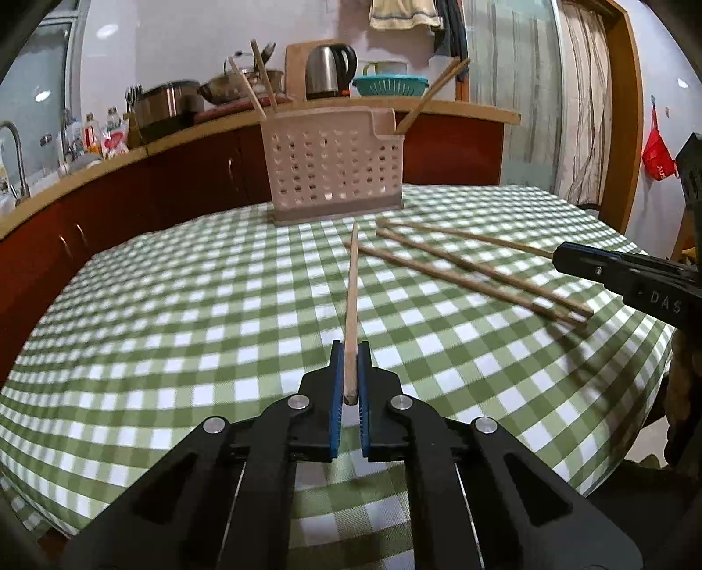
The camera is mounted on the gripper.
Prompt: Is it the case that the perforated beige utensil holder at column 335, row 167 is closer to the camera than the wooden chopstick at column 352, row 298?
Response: no

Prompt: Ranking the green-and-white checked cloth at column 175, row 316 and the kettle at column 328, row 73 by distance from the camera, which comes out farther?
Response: the kettle

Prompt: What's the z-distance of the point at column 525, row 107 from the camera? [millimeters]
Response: approximately 1119 mm

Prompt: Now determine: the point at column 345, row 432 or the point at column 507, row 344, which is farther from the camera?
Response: the point at column 507, row 344

